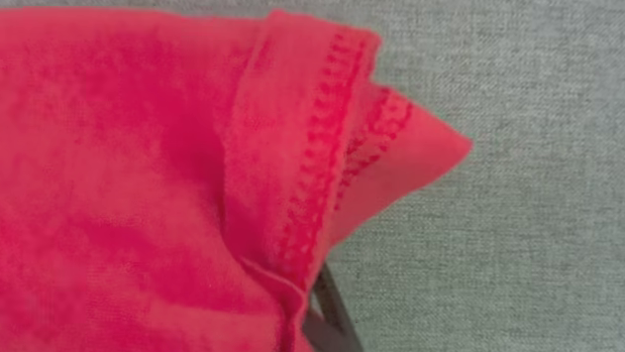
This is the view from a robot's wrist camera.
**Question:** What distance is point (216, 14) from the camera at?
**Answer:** 0.131 m

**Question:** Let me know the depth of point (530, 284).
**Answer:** 0.135 m

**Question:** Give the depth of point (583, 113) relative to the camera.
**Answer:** 0.136 m

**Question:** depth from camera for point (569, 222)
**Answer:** 0.135 m

